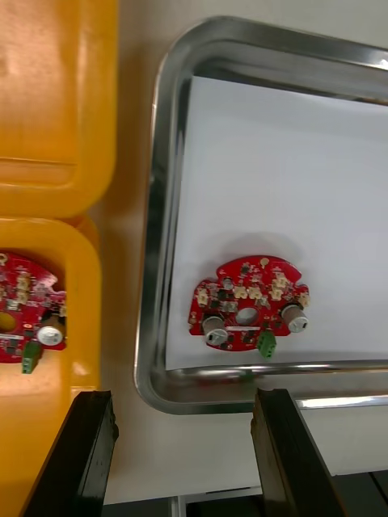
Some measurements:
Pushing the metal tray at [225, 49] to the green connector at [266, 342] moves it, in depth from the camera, farther
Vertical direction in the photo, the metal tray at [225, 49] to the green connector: down.
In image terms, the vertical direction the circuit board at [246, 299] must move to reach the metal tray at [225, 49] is up.
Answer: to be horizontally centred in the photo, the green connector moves left.
